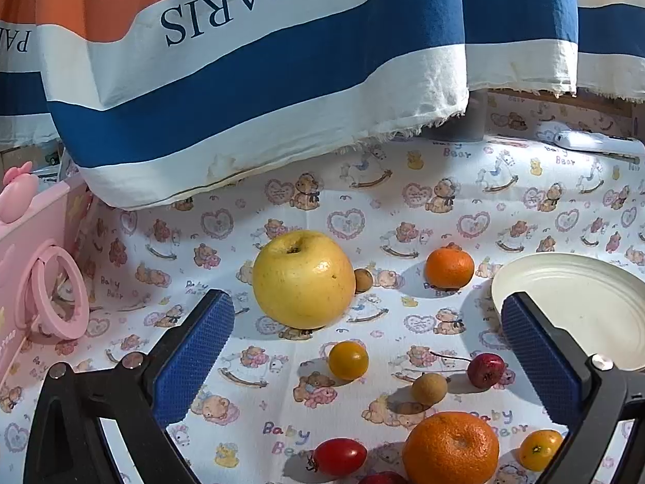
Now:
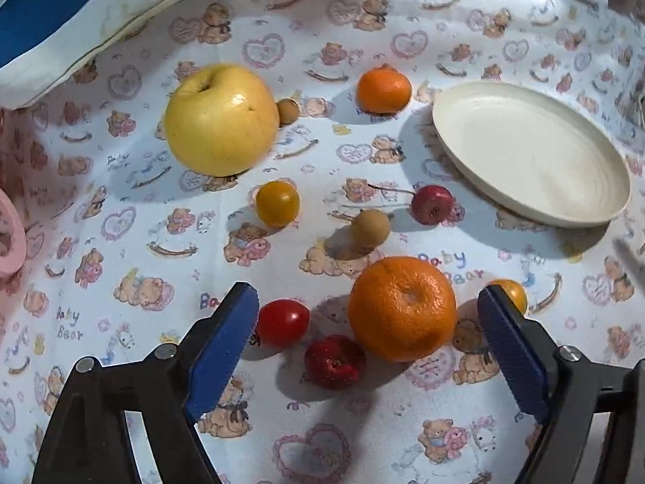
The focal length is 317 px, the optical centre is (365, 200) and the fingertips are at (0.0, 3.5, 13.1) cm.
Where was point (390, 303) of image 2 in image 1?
[441, 447]
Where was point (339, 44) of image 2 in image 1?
[412, 223]
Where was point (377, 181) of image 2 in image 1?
[438, 349]
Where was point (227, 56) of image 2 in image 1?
[313, 223]
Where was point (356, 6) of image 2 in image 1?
[428, 190]
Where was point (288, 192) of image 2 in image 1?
[359, 352]
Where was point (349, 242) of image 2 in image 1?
[409, 399]
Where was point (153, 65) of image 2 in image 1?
[246, 215]
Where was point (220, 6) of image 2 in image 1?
[312, 177]
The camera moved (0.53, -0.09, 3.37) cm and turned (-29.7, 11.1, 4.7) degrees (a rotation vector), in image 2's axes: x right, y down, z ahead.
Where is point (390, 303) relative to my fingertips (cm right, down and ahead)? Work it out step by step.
Same point in image 1: (441, 447)
Lens distortion: too large to triangulate
Depth by eye ≈ 12.4 cm
Right of the camera ≈ 1.0 cm
Down from the camera ≈ 4.2 cm
Offset = (right, down, depth) - fingertips = (1.0, 4.2, 12.4) - (0.0, 3.5, 13.1) = (1.0, 0.7, -0.7) cm
Between the fingers? yes
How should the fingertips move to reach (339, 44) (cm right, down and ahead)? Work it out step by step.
Same point in image 1: (412, 223)
Lens distortion: too large to triangulate
Depth by eye ≈ 25.1 cm
Right of the camera ≈ -2.3 cm
Down from the camera ≈ -13.6 cm
Offset = (right, down, depth) - fingertips = (-2.3, -13.6, 25.1) - (0.0, 3.5, 13.1) = (-2.3, -17.1, 12.0) cm
Between the fingers? no
